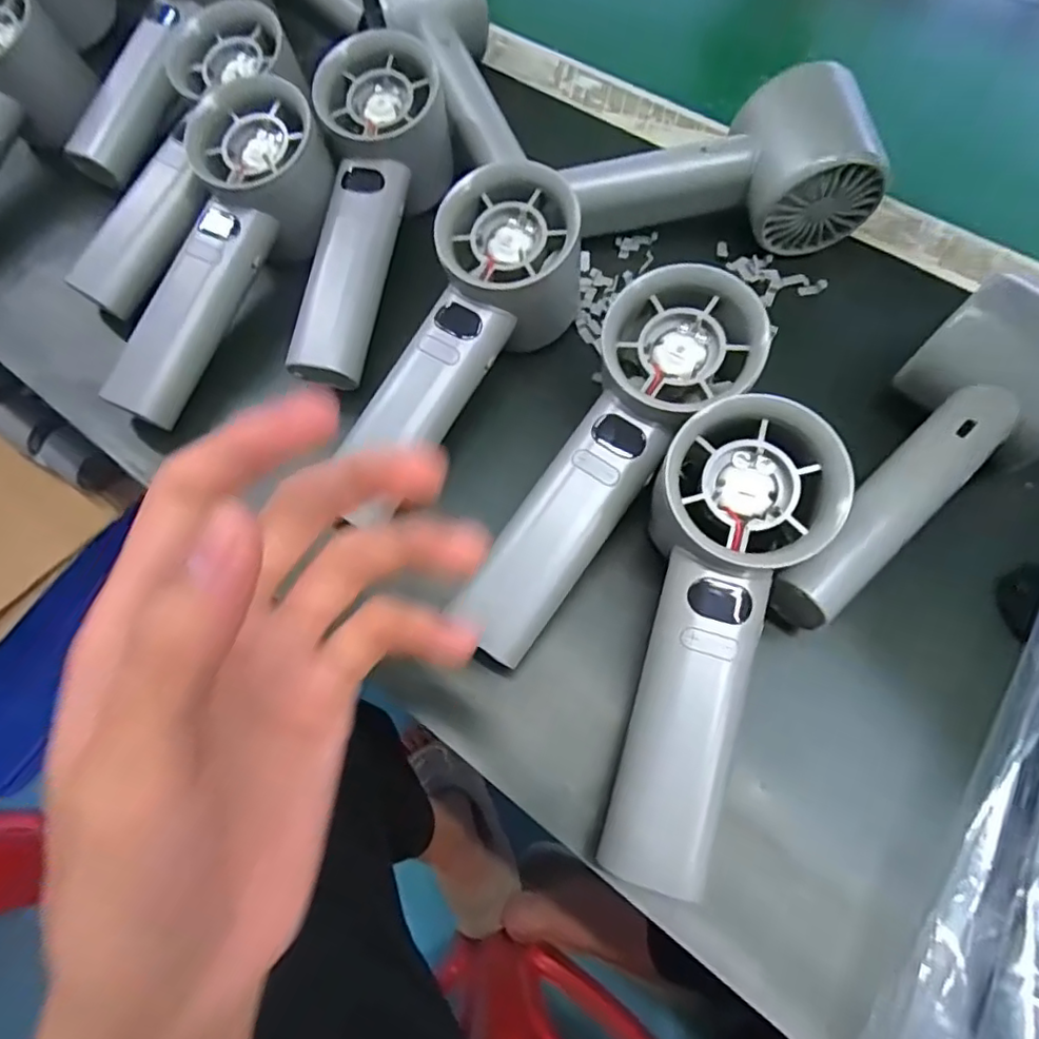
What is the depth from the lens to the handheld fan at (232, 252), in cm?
28.5
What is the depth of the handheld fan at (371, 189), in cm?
28.7
